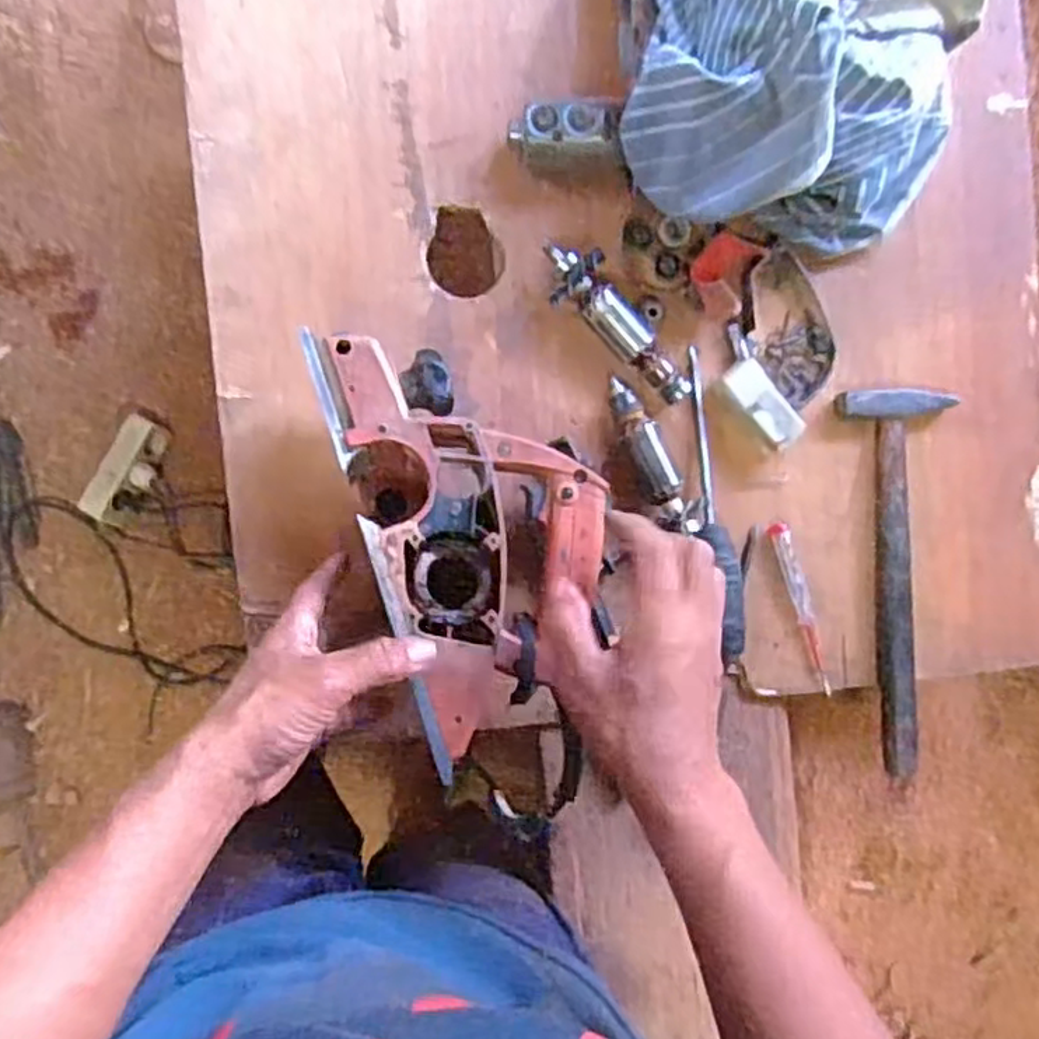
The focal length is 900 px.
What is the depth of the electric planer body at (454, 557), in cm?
58.0
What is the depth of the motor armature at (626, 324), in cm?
64.9
